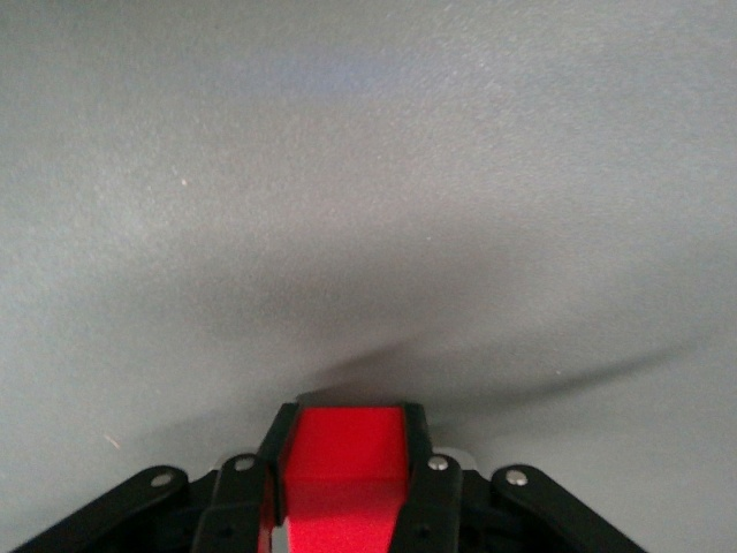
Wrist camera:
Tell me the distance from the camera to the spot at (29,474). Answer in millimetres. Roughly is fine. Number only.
165

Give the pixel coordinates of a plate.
Not in frame.

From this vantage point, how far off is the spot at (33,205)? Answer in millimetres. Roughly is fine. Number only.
140

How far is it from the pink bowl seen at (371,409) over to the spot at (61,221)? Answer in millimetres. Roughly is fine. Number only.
Not in view.

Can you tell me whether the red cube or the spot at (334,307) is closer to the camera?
red cube

